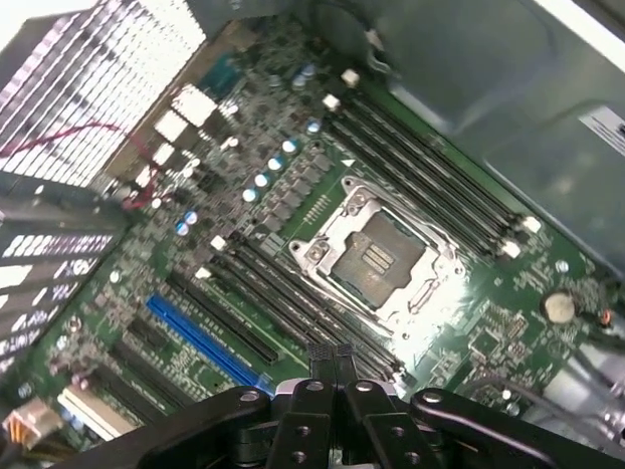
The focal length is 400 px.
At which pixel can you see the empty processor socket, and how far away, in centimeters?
[381,256], 26.4 centimeters

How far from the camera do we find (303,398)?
10.1cm

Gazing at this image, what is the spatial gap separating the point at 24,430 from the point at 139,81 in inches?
8.83

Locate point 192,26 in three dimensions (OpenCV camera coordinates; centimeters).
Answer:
(-6.5, -11.3, 21.4)

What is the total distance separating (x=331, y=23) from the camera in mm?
235

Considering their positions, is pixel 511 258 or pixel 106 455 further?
pixel 511 258

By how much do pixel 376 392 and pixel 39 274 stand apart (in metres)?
0.198

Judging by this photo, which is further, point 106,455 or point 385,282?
point 385,282

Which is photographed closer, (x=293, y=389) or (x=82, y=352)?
(x=293, y=389)

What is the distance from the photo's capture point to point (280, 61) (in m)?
0.270

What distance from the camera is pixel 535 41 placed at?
0.142 metres

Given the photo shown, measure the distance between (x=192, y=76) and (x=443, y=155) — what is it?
0.168 metres

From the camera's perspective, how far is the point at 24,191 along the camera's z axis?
18.9 centimetres

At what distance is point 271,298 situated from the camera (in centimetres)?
26.6

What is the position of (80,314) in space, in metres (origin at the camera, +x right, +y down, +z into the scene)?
(-0.159, 0.055, 0.270)

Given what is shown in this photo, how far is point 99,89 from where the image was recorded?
18.6cm

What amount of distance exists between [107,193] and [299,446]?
0.722 ft

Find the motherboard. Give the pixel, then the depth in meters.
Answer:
(294, 203), 0.261 meters

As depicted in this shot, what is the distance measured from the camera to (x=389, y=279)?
0.862ft
